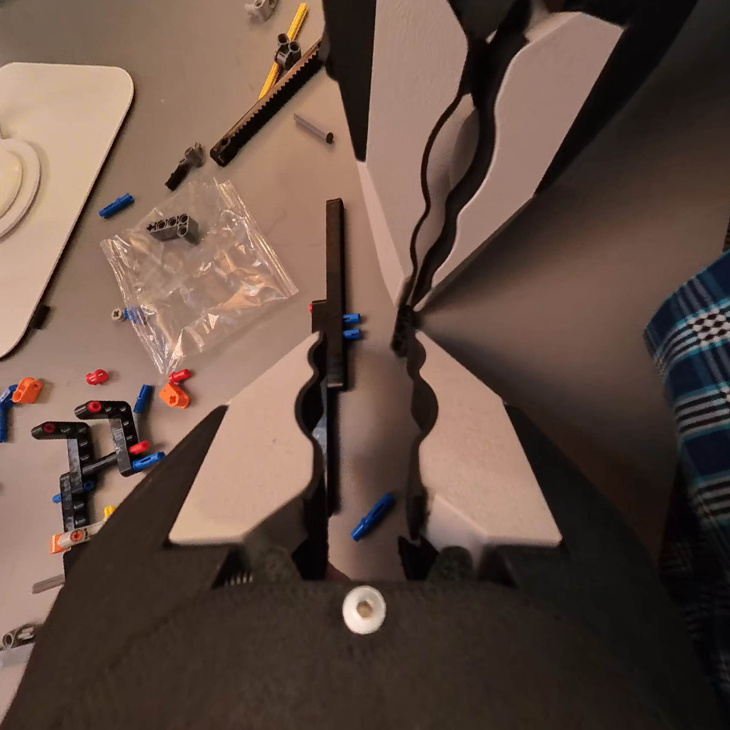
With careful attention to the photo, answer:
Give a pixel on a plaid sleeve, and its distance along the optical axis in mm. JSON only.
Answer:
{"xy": [722, 404], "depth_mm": 86}

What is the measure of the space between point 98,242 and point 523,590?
0.951 feet

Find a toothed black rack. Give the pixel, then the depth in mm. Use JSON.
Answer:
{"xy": [267, 105], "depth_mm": 209}

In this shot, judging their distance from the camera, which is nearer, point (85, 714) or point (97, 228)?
point (85, 714)

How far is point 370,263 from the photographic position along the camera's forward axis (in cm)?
17.9

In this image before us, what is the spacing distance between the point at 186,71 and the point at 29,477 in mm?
280

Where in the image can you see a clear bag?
[195,270]

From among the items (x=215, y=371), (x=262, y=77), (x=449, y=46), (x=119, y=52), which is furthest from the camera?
(x=119, y=52)

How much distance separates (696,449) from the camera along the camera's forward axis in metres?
0.09

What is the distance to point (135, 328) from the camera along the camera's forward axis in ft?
0.65

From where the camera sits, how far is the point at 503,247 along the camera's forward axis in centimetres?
16.4

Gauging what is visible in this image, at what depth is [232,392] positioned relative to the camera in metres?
0.18

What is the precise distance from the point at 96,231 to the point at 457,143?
0.23 metres

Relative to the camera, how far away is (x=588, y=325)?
0.486 feet

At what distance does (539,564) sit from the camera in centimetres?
5.8

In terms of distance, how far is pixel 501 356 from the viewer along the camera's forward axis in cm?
15.4

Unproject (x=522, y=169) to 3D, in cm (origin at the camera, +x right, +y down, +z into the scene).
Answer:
(5.0, -6.2, 11.0)

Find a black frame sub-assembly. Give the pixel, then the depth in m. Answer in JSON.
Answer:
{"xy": [89, 439], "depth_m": 0.197}

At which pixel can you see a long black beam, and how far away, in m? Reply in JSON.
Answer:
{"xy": [334, 297], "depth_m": 0.173}

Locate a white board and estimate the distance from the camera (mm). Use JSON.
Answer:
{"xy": [75, 147], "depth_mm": 248}

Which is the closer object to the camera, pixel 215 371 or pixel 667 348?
pixel 667 348

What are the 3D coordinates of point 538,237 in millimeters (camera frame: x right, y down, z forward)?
(81, -59, 161)
